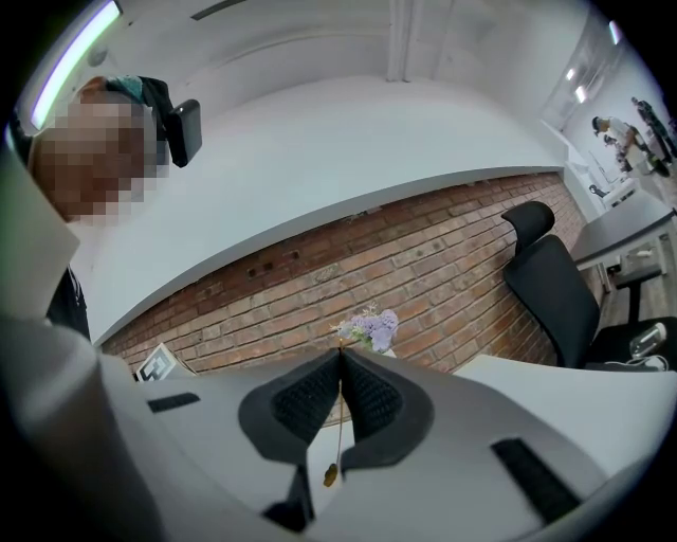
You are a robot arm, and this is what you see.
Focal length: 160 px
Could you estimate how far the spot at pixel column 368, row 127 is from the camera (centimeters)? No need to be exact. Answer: 64 centimeters
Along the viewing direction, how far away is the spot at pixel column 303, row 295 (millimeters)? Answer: 569 millimeters
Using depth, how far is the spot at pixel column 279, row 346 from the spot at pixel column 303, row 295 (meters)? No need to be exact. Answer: 0.20 meters
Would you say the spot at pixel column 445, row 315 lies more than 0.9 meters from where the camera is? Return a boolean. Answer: False
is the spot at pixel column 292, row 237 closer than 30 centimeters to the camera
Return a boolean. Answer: False
